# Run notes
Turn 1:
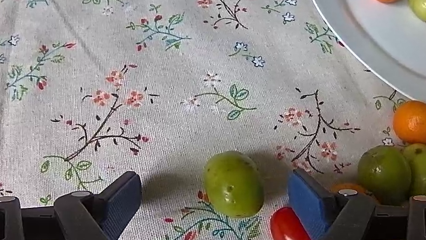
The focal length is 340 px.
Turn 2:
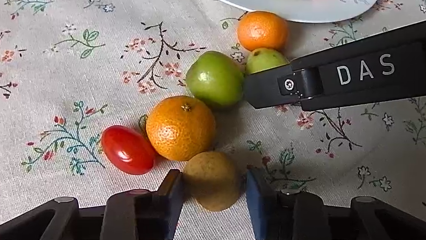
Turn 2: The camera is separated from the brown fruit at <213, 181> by 152 mm.
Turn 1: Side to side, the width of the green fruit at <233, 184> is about 25 mm.
